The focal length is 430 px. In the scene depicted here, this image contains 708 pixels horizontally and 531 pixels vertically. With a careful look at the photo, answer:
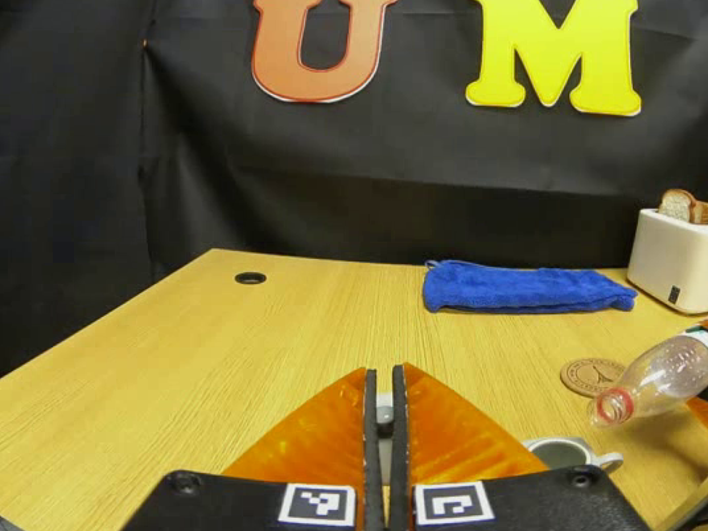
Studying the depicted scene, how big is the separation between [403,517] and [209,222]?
866 millimetres

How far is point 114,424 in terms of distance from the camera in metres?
0.295

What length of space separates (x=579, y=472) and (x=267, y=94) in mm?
827

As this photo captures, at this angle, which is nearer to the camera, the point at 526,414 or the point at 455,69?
the point at 526,414

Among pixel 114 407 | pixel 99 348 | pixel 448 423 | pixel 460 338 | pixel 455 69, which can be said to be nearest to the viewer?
pixel 448 423

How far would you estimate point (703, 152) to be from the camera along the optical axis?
1.886 feet

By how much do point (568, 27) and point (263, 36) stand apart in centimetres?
60.8

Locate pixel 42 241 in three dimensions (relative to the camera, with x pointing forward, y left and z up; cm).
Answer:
(63.4, 58.3, 2.1)

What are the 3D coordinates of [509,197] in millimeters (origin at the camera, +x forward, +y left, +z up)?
(696, -272, 130)

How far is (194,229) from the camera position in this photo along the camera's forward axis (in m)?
0.870

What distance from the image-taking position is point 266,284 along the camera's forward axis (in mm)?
654

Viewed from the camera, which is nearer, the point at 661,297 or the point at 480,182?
the point at 661,297

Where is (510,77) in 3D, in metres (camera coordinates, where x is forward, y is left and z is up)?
(0.645, -0.279, 0.375)

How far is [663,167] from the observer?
23.92 inches

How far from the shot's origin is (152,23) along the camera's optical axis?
0.714m

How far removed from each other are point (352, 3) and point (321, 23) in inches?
3.06

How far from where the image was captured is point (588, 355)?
0.444 metres

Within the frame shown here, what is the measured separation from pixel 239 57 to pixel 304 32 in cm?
14.6

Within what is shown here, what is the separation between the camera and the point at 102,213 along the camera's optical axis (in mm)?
741

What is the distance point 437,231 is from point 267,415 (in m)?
0.511

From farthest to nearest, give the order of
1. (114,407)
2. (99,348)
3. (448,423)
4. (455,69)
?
(455,69) > (99,348) > (114,407) > (448,423)

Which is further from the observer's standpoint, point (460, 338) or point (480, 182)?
point (480, 182)

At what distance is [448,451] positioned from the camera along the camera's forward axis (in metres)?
0.103
